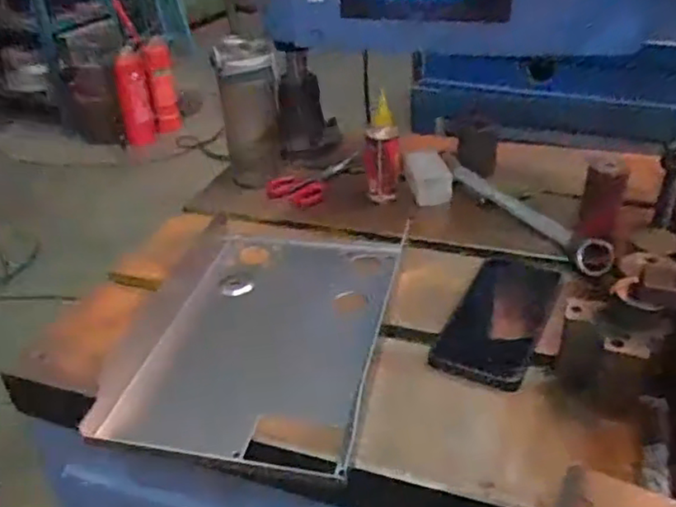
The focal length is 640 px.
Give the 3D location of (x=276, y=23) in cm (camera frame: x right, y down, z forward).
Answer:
(-8.2, -30.8, 85.1)

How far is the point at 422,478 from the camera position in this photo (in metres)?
0.45

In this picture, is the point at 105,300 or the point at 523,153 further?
the point at 523,153

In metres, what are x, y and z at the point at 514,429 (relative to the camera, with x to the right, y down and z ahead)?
(0.137, 0.136, 0.494)

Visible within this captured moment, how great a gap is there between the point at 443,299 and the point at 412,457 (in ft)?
0.64

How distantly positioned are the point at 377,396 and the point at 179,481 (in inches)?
7.78

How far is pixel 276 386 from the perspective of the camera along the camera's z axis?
25.93 inches

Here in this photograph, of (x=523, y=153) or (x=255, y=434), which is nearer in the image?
(x=255, y=434)

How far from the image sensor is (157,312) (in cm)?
61.6

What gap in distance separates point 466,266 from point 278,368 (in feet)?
0.73

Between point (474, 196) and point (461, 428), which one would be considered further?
point (474, 196)

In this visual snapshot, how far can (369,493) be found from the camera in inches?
19.39

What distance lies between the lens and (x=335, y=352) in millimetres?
702

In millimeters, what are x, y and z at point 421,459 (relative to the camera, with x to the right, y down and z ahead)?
(60, 147, 454)

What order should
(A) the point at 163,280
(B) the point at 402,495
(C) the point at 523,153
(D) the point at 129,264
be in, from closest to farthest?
(B) the point at 402,495 < (A) the point at 163,280 < (D) the point at 129,264 < (C) the point at 523,153

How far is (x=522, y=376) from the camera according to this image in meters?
0.53

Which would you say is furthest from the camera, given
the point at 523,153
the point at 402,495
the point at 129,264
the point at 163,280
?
the point at 523,153

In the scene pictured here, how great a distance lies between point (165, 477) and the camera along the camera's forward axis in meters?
0.56

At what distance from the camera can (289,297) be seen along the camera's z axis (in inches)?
27.14

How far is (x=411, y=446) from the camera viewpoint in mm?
462

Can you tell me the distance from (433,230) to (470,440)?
0.32 metres

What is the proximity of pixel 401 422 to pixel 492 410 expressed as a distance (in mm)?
74

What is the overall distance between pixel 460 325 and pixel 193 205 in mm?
454
